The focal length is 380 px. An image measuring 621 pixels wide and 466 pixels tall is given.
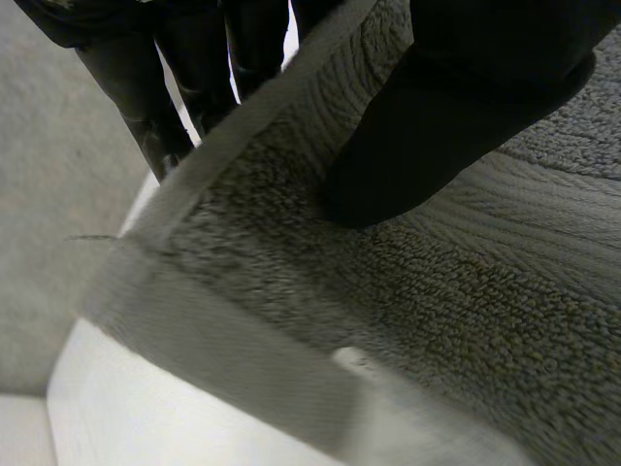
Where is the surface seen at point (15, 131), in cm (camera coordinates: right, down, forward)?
(-40.0, -14.1, 50.9)

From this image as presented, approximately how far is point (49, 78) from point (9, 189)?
164 millimetres

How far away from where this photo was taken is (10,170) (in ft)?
1.680

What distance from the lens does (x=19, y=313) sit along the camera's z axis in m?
0.546

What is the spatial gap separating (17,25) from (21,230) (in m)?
0.270

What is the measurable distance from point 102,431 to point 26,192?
343mm

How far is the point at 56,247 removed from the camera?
0.560m

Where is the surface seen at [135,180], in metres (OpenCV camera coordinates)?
(-0.284, -0.091, 0.612)

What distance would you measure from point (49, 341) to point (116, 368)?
21.1 centimetres

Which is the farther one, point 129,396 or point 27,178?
point 27,178

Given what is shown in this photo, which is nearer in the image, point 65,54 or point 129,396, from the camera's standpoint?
point 129,396

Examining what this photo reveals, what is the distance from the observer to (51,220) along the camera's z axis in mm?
551

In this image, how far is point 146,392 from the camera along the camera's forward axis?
1.259 feet

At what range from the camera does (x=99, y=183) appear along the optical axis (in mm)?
581

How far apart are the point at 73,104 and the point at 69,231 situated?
18.6cm

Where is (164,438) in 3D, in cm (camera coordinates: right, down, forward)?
(-12.9, 17.7, 33.1)

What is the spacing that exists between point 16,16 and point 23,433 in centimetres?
53.3

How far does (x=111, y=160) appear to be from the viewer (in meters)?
0.586

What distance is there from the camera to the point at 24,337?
1.818 ft

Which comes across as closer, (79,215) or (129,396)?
(129,396)

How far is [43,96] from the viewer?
20.53 inches
